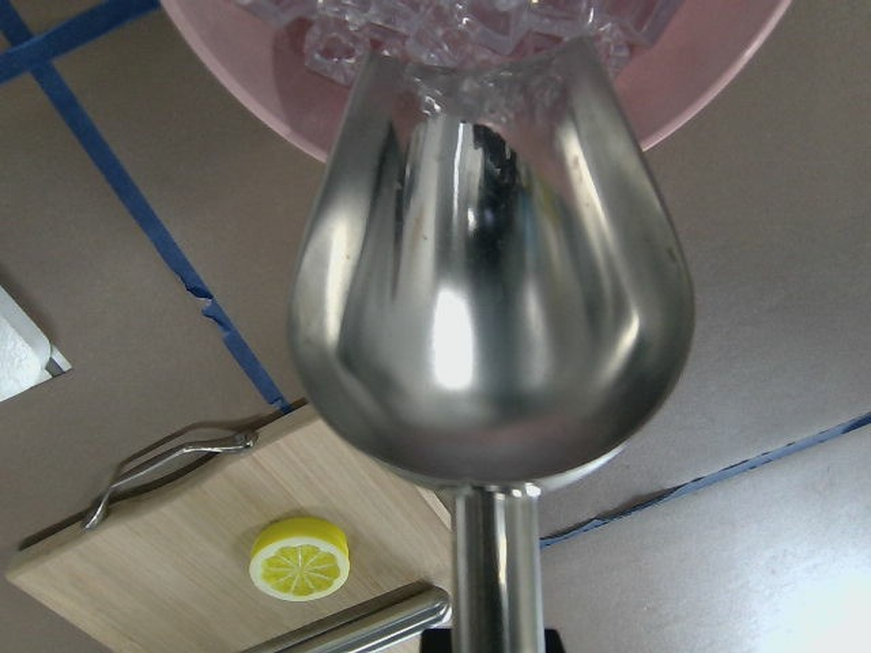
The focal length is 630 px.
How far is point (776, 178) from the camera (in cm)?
32.6
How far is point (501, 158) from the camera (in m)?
0.123
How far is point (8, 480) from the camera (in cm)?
35.9
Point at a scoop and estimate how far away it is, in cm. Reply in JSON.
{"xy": [491, 299], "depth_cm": 11.7}
